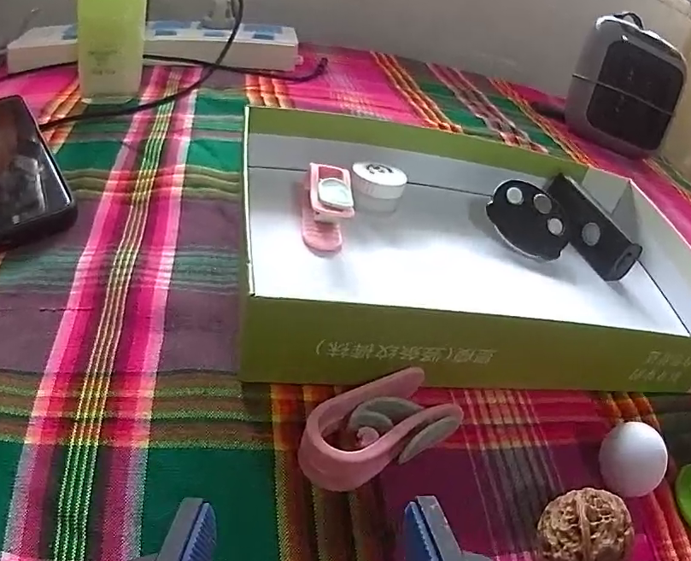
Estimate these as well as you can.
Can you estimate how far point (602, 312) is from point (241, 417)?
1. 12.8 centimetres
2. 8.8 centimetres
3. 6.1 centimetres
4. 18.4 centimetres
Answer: 4. 18.4 centimetres
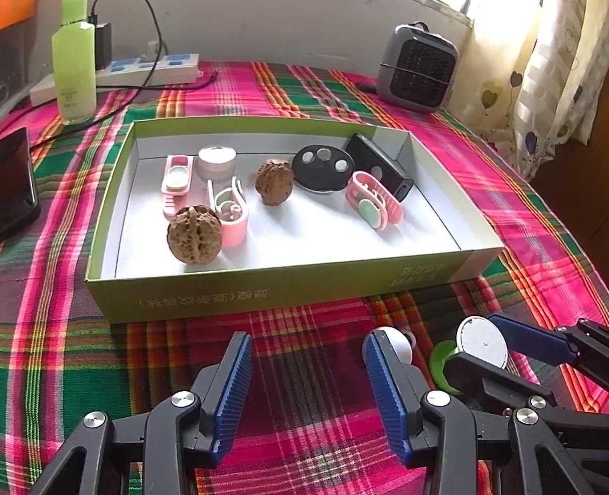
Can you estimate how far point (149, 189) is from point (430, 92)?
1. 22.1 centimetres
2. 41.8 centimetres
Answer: 2. 41.8 centimetres
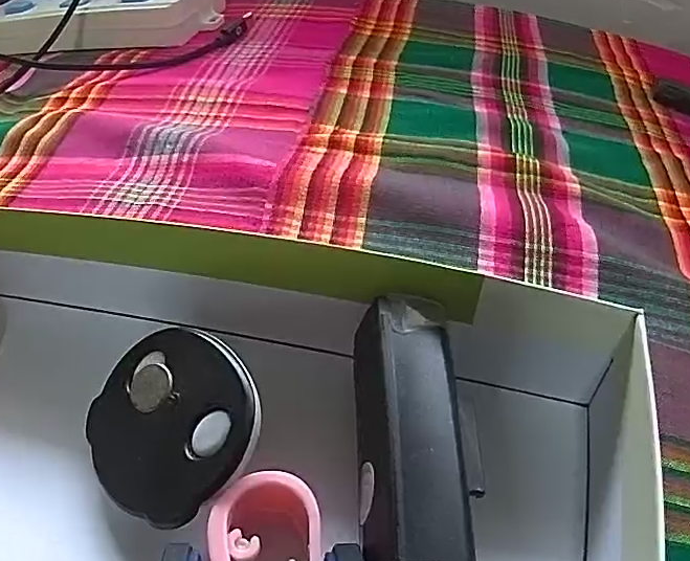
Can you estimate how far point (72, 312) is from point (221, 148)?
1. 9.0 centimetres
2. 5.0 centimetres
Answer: 1. 9.0 centimetres
